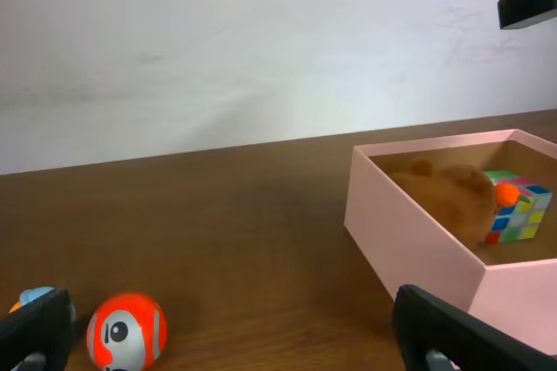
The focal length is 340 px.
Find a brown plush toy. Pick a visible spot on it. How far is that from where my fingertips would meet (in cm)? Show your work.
Where the fingertips would meet: pixel (235, 304), depth ≈ 9.5 cm
Brown plush toy: pixel (453, 192), depth ≈ 30.1 cm
Forward = object depth - fingertip depth = 30.1 - 9.5 = 20.6 cm
Right of the fingertips ≈ 19.5 cm
Down from the fingertips ≈ -2.8 cm
Distance = √(forward² + right² + down²) = √(20.6² + 19.5² + (-2.8)²) = 28.5 cm
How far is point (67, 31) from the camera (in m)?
0.507
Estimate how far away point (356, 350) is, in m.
0.261
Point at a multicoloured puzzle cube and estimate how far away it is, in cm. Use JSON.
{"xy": [519, 217], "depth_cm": 33.1}
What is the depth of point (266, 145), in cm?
62.4
